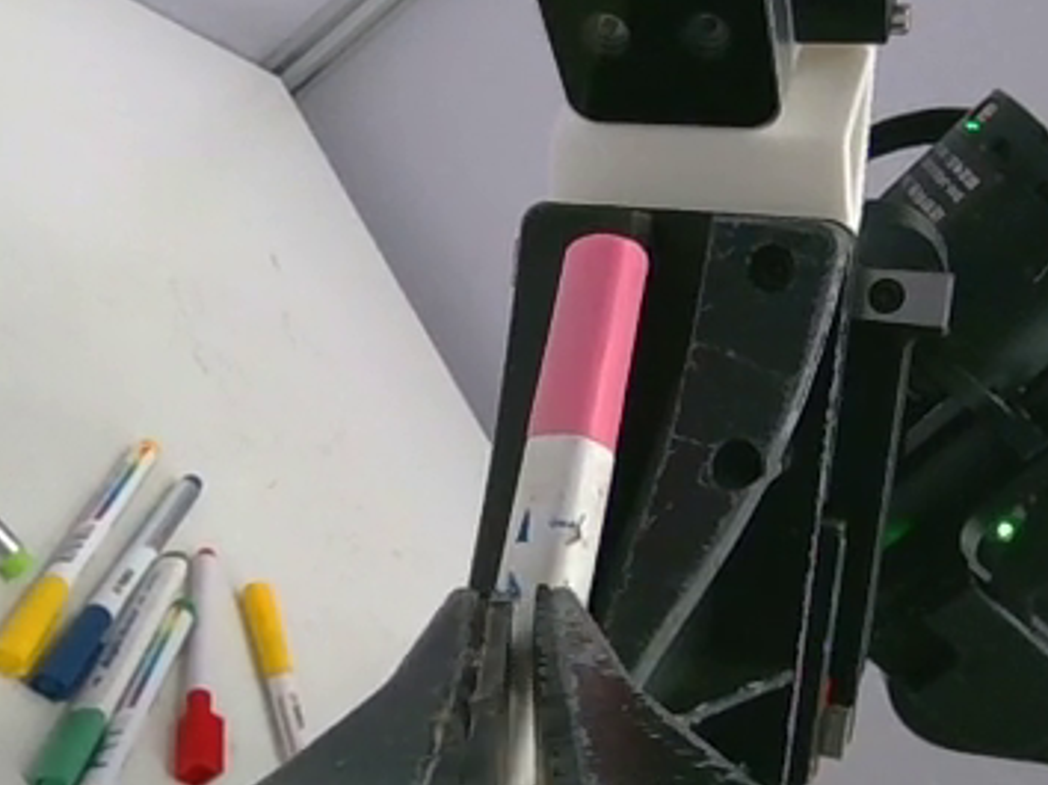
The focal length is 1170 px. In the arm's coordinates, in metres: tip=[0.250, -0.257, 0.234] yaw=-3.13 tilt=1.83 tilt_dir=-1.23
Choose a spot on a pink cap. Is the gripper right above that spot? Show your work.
Pink cap: pixel (608, 271)
Where the gripper would land: (520, 617)
Offset right in the image ≈ -0.021 m, ignoring height (the point only appears right of the landing spot because of the viewpoint)
Offset up in the image ≈ 0.035 m
Image right, in the arm's axes = (cos(yaw), sin(yaw)) = (cos(-3.13), sin(-3.13)) = (-1.000, -0.012)
Image up, in the arm's axes = (-sin(yaw), cos(yaw)) = (0.012, -1.000)
Move = offset right × image right + offset up × image up = -0.021 × (-1.000, -0.012) + 0.035 × (0.012, -1.000) = (0.021, -0.035) m
Goal = tip + move = (0.250, -0.257) + (0.021, -0.035) = (0.271, -0.292) m
Distance to move = √(0.021² + (-0.035)²) = 0.041 m
Lined up (within 0.02 m)? 0.041 ≥ 0.02, so no
